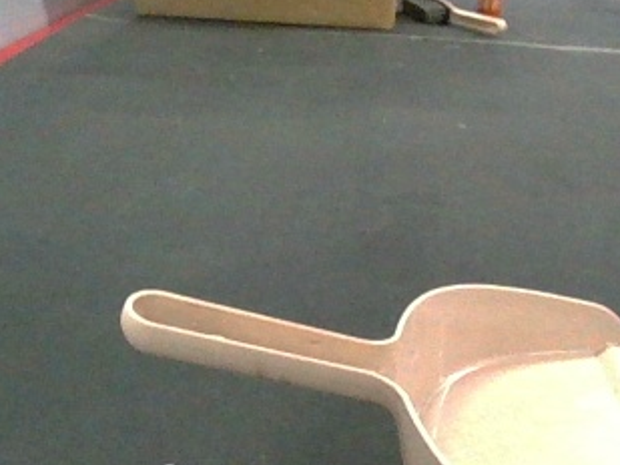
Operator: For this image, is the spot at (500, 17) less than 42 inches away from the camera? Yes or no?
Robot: no
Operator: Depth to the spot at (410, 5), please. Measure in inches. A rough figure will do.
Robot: Somewhere near 63 inches.
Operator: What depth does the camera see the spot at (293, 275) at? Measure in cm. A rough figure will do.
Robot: Roughly 61 centimetres from the viewpoint.
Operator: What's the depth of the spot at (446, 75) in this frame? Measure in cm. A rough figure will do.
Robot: 122 centimetres, roughly.
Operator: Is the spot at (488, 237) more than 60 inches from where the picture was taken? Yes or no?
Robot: no
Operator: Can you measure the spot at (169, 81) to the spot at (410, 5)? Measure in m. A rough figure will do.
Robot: Approximately 0.60 metres.
